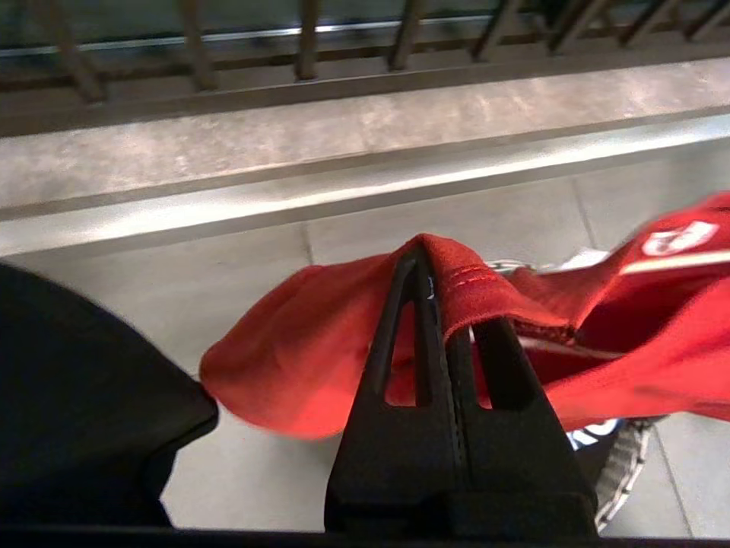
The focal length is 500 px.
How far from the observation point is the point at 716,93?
0.91m

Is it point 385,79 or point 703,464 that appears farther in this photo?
point 703,464

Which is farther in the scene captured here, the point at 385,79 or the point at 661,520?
the point at 661,520

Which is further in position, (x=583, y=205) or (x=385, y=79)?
(x=583, y=205)

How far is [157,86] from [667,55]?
85.1cm

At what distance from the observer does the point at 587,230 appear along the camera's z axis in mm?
1125

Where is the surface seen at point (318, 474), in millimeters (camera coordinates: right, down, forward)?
(-80, 350, 866)

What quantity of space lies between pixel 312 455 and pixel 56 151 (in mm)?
607

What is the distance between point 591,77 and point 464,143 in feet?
0.92

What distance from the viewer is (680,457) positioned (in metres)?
1.05

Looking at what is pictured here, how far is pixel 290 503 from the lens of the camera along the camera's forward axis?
0.84 m

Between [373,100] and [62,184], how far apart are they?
1.458ft

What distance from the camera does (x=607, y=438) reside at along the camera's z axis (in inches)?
24.81

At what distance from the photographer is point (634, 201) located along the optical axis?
116.9 centimetres

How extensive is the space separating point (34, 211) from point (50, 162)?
0.07 metres

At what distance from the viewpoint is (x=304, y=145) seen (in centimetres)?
74.2

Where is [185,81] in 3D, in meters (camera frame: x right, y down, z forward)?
(-0.233, -0.250, 0.658)

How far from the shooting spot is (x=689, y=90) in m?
0.89

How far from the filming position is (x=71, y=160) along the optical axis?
67.0 cm

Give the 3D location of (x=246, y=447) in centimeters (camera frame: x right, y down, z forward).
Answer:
(-20.1, 29.6, 85.3)

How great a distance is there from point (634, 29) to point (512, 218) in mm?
430
